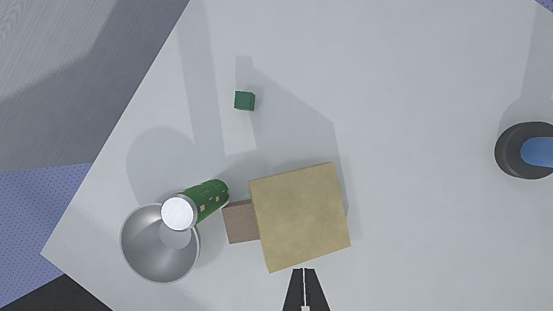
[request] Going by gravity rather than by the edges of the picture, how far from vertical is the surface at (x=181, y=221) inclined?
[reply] 90°
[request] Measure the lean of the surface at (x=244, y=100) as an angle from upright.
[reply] 90°
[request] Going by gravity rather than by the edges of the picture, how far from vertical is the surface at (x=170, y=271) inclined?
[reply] 33°
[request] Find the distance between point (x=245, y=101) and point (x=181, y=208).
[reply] 20 centimeters
